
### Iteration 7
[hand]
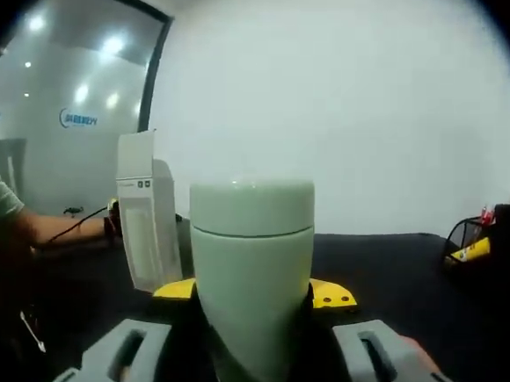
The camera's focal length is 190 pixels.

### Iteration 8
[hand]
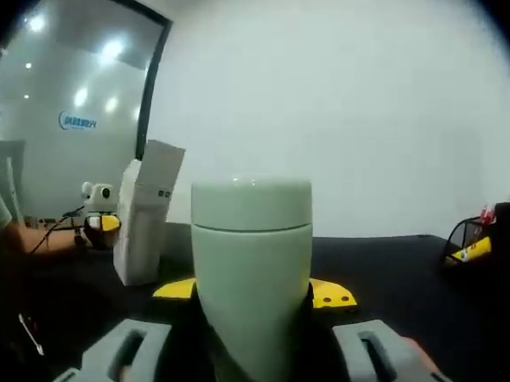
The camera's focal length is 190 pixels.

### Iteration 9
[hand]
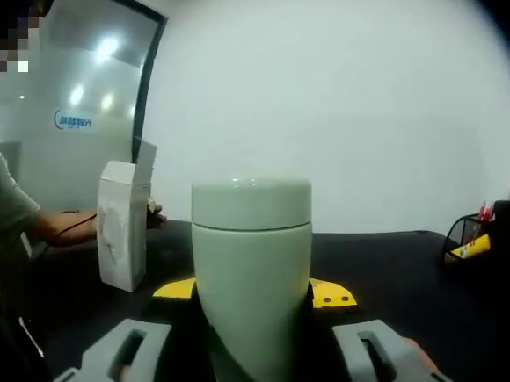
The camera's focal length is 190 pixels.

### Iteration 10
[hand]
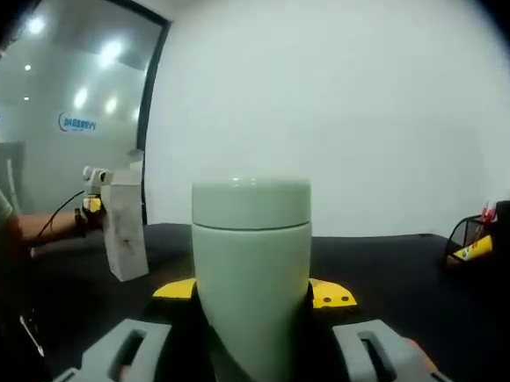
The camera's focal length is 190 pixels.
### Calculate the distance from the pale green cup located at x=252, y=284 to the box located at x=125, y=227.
11.5in or so.

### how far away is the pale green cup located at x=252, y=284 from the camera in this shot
I'd estimate 2.6in.

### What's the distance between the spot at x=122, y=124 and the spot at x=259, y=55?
The distance is about 32.5in.

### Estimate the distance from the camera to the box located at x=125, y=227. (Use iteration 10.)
That's 10.1in.

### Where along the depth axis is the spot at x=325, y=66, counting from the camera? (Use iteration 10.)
Approximately 21.2in.

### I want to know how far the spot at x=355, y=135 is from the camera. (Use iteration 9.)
About 20.3in from the camera.

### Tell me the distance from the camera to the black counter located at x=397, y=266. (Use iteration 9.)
Roughly 10.1in.

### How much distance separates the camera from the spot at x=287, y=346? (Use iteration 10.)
Roughly 2.8in from the viewpoint.

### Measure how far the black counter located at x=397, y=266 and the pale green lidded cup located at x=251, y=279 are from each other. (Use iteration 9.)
About 14.0in, straight-line.

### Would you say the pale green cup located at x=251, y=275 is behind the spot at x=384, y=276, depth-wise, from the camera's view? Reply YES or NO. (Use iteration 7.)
NO

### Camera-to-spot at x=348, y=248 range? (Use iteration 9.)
I'd estimate 15.9in.

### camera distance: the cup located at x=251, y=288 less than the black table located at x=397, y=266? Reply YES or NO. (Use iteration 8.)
YES

